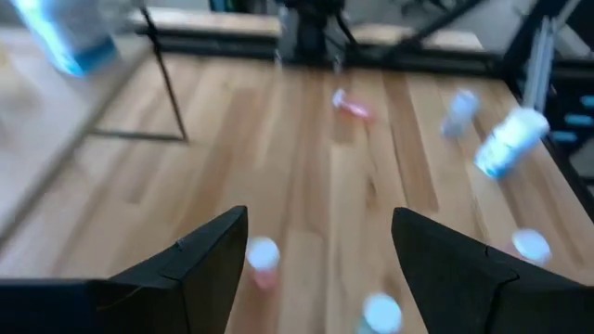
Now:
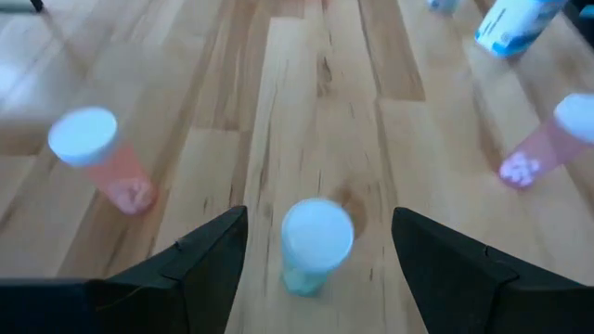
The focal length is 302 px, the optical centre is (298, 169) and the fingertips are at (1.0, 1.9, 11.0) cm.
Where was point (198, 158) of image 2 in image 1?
[297, 252]
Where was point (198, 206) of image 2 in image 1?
[301, 286]
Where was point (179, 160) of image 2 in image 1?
[286, 254]
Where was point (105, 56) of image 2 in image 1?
[228, 176]
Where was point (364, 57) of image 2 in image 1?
[397, 178]
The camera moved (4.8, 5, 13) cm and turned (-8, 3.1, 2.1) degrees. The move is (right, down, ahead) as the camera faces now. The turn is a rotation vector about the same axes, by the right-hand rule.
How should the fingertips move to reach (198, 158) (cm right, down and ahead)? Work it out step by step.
Same point in image 1: (297, 252)
Lens distortion: small
Corrected for the turn = (297, 252) rotated by (8, -3.1, -2.1) degrees = (283, 208)
Shift in x = 283 - 198 = 85 px
Pixels from centre = 283 - 298 = -15 px
Depth = (focal length * move right - pixels from centre * move ahead) / shift = (302 * 4.8 - (-15) * 13) / 85 = (1449.6 - (-195)) / 85 = 1644.6 / 85 = 19.3 cm
Right of the camera = (x - centre x) * depth / focal length = (198 - 298) * 19.3 / 302 = -6.4 cm
Down from the camera = (y - centre y) * depth / focal length = (158 - 169) * 19.3 / 302 = -0.7 cm
Offset = (right, down, depth) - fingertips = (-6.4, -0.7, 19.3) - (1.0, 1.9, 11.0) = (-7.4, -2.6, 8.3) cm
Between the fingers? no
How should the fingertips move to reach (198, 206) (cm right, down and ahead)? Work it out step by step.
Same point in image 1: (301, 286)
Lens distortion: small
Corrected for the turn = (301, 286) rotated by (8, -3.1, -2.1) degrees = (288, 240)
Shift in x = 288 - 198 = 90 px
Pixels from centre = 288 - 298 = -10 px
Depth = (focal length * move right - pixels from centre * move ahead) / shift = (302 * 4.8 - (-10) * 13) / 90 = (1449.6 - (-130)) / 90 = 1579.6 / 90 = 17.6 cm
Right of the camera = (x - centre x) * depth / focal length = (198 - 298) * 17.6 / 302 = -5.8 cm
Down from the camera = (y - centre y) * depth / focal length = (206 - 169) * 17.6 / 302 = 2.2 cm
Offset = (right, down, depth) - fingertips = (-5.8, 2.2, 17.6) - (1.0, 1.9, 11.0) = (-6.8, 0.3, 6.6) cm
Between the fingers? no
